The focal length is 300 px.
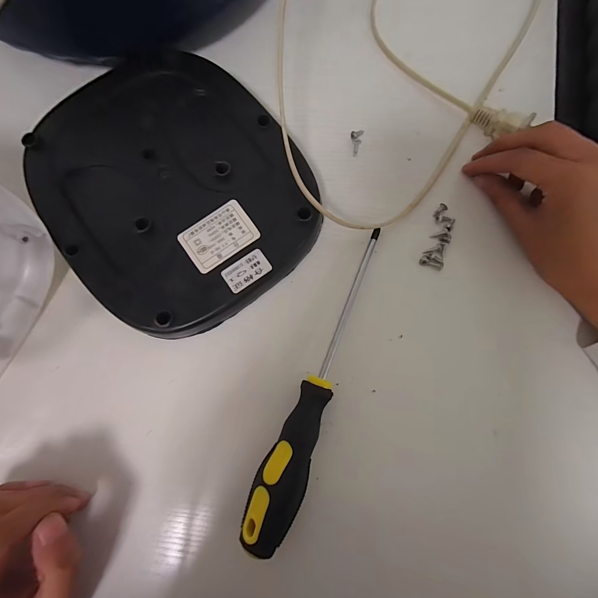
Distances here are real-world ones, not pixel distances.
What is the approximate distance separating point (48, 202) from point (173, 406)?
178 mm

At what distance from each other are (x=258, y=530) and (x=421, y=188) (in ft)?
0.856

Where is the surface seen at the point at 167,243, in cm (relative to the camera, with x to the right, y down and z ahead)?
(-9.3, -3.9, 21.2)

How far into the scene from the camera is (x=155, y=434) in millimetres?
208

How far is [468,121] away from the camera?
0.252 m

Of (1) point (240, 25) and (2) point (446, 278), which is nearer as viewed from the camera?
(2) point (446, 278)

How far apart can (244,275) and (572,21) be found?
0.361 meters

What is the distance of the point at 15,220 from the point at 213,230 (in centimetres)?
12.9

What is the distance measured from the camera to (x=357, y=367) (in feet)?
0.710

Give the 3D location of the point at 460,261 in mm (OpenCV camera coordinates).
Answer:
(123, -29, 229)

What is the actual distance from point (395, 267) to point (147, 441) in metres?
0.218

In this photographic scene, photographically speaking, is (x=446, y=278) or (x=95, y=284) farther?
(x=446, y=278)

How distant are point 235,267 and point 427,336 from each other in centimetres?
14.8

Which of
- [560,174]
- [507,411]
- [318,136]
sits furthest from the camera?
[318,136]

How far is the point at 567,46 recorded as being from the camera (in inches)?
10.21

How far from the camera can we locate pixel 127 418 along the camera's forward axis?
21.1 centimetres

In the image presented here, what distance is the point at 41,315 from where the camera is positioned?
0.221 metres

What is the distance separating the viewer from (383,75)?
26.0 cm

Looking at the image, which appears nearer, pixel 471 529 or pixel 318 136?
pixel 471 529

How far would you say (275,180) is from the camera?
0.225 metres

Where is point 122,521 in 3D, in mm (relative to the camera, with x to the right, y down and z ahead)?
(-116, 146, 197)

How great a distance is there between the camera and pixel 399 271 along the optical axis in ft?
0.755

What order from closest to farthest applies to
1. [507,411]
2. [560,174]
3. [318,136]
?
1. [560,174]
2. [507,411]
3. [318,136]
